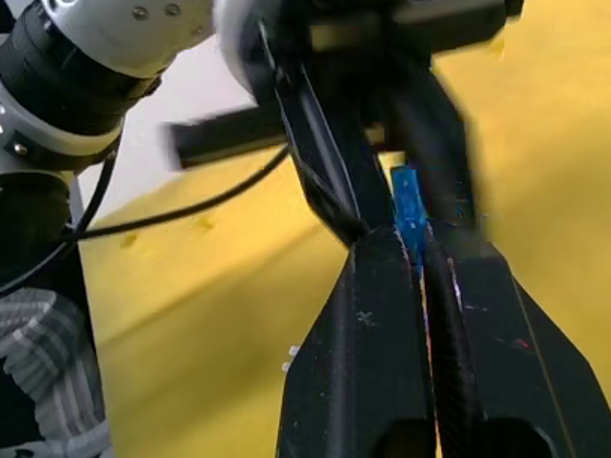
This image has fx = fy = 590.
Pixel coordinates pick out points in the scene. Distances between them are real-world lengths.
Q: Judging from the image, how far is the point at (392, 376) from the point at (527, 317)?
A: 1.9 cm
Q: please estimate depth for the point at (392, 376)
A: 6.1 cm
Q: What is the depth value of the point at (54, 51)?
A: 23.8 cm
